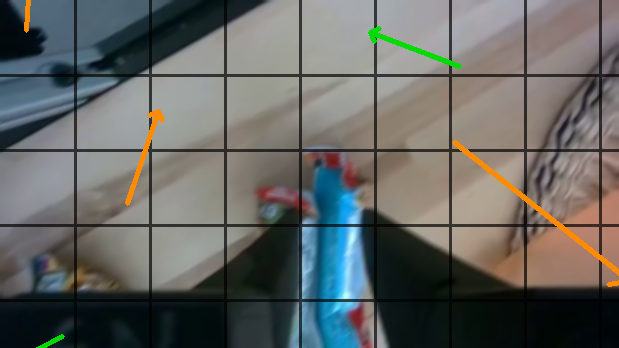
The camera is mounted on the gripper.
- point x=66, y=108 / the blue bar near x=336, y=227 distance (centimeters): 13.5
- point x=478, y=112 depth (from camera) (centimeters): 17.6
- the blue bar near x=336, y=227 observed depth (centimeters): 14.8
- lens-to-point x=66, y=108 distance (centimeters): 14.2
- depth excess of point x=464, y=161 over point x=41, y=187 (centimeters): 3.0
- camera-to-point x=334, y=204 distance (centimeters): 14.6
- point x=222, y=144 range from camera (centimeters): 15.9
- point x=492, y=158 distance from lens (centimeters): 18.2
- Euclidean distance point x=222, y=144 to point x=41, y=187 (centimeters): 8.7
